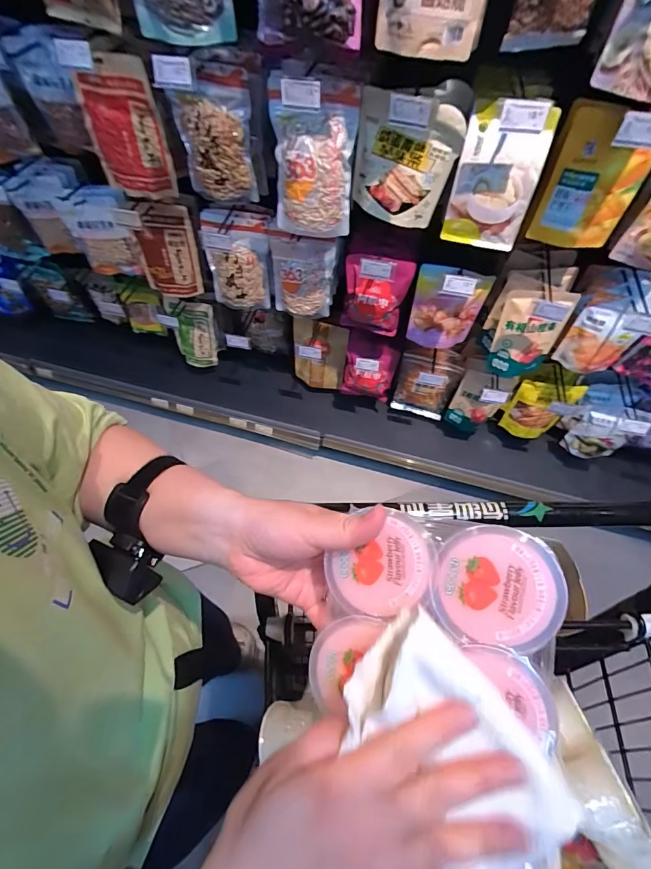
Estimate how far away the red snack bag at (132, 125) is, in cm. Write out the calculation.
Edges: (99, 51), (146, 198)
True size ≈ 35.8 cm
Apparent size = sqrt((146 - 99)^2 + (198 - 51)^2) = 154 px
Focal length ≈ 410 px
Depth = focal length * true size / apparent size = 410 * 35.8 / 154 = 95.3 cm
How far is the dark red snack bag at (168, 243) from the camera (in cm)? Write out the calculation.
Edges: (155, 201), (179, 297)
True size ≈ 30.1 cm
Apparent size = sqrt((179 - 155)^2 + (297 - 201)^2) = 99 px
Depth = focal length * true size / apparent size = 410 * 30.1 / 99 = 124.7 cm
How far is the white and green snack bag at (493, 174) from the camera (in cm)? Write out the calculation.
Edges: (520, 98), (480, 248)
True size ≈ 29.6 cm
Apparent size = sqrt((520 - 480)^2 + (248 - 98)^2) = 155 px
Depth = focal length * true size / apparent size = 410 * 29.6 / 155 = 78.3 cm
